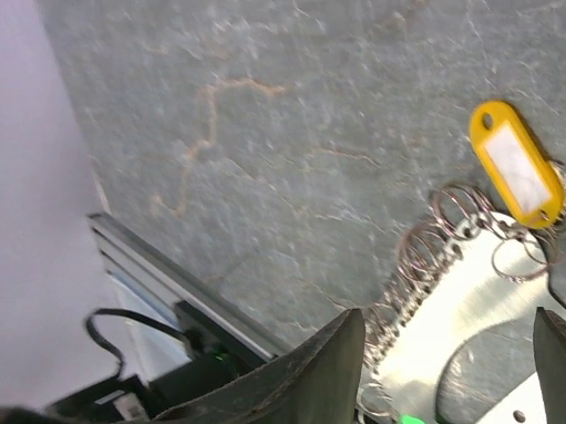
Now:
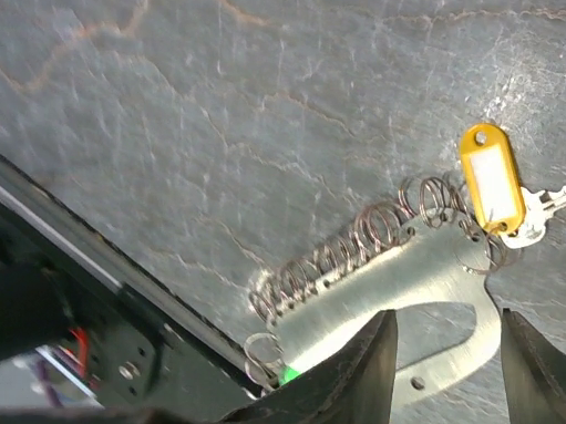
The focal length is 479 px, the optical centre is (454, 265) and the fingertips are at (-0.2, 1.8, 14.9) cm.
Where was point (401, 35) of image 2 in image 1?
[383, 45]
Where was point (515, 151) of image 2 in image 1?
[529, 120]
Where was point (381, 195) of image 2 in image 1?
[420, 218]
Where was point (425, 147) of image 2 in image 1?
[442, 153]
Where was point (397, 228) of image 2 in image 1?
[442, 249]
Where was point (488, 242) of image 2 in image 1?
[536, 237]
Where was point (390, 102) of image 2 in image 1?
[397, 118]
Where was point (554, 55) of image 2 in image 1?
out of view
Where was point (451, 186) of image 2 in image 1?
[478, 186]
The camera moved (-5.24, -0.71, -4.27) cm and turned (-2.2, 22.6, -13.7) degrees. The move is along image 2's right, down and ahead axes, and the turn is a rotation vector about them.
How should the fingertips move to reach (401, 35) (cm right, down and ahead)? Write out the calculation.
In image 1: (383, 45)
Lens distortion: small
Without the rotation = (383, 45) rotated by (2.2, -22.6, 13.7) degrees = (234, -45)
Parallax in x = 234 - 401 = -167 px
Pixels from centre = 234 - 454 = -220 px
Depth = (focal length · move right - pixels from centre · move ahead) / parallax = (479 · (-5.24) - (-220) · (-4.27)) / (-167) = (-2509.96 - 939.4) / (-167) = -3449.36 / (-167) = 20.7 cm
Right of the camera = (x - centre x) · depth / focal length = (401 - 454) · 20.7 / 479 = -2.3 cm
Down from the camera = (y - centre y) · depth / focal length = (35 - 265) · 20.7 / 479 = -9.9 cm
Offset = (right, down, depth) - fingertips = (-2.3, -9.9, 20.7) - (-0.2, 1.8, 14.9) = (-2.1, -11.7, 5.8) cm
Would closing now pinch that exact spot? no
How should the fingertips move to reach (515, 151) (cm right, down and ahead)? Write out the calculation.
In image 1: (529, 120)
Lens distortion: small
Without the rotation = (529, 120) rotated by (2.2, -22.6, 13.7) degrees = (374, 99)
Parallax in x = 374 - 515 = -141 px
Pixels from centre = 374 - 454 = -80 px
Depth = (focal length · move right - pixels from centre · move ahead) / parallax = (479 · (-5.24) - (-80) · (-4.27)) / (-141) = (-2509.96 - 341.6) / (-141) = -2851.56 / (-141) = 20.2 cm
Right of the camera = (x - centre x) · depth / focal length = (515 - 454) · 20.2 / 479 = 2.6 cm
Down from the camera = (y - centre y) · depth / focal length = (151 - 265) · 20.2 / 479 = -4.8 cm
Offset = (right, down, depth) - fingertips = (2.6, -4.8, 20.2) - (-0.2, 1.8, 14.9) = (2.8, -6.6, 5.3) cm
Would closing now pinch that exact spot? no
